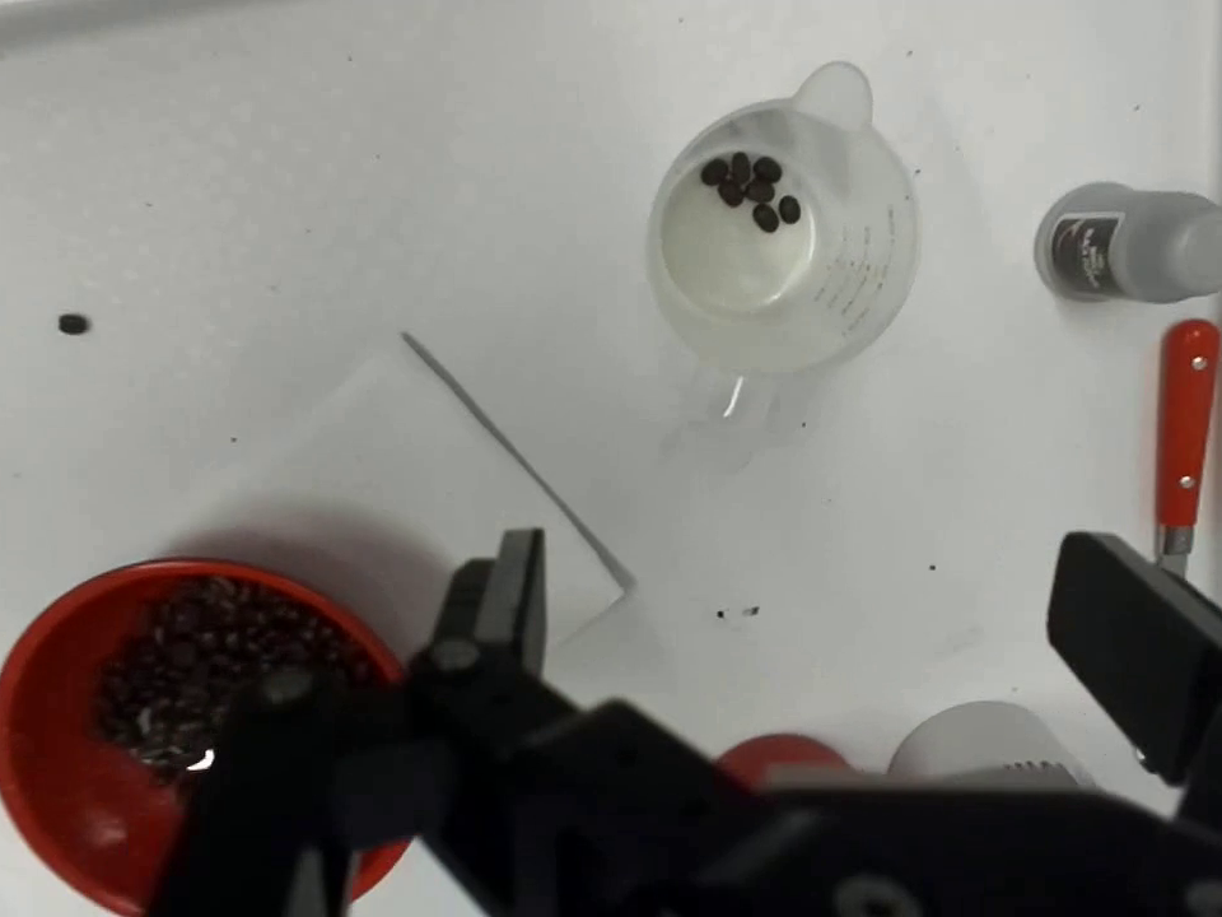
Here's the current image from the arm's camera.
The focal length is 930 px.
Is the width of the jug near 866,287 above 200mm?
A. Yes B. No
B. No
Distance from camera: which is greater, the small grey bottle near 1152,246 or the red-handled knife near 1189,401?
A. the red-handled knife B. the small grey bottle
A. the red-handled knife
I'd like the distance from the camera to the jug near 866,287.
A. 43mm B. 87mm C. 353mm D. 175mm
C. 353mm
